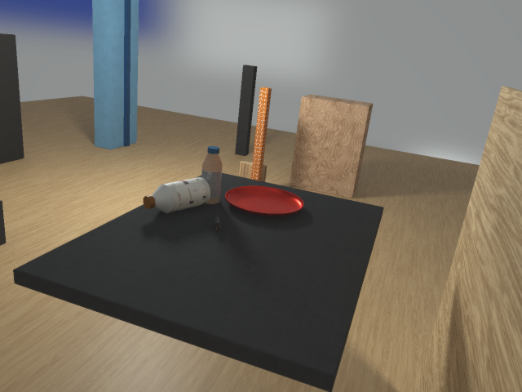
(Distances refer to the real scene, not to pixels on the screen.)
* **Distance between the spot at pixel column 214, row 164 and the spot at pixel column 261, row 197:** 18.4 cm
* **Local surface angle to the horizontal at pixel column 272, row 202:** 0°
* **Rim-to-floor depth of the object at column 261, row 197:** 1.8 cm
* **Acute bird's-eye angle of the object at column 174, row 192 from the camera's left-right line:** 48°
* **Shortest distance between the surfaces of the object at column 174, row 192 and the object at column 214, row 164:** 0.9 cm
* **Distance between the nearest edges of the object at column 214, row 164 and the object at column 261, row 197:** 1.4 cm
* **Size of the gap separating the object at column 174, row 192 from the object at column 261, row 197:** 4.5 cm
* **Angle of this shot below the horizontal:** 19°
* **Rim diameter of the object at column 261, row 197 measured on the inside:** 20.4 cm
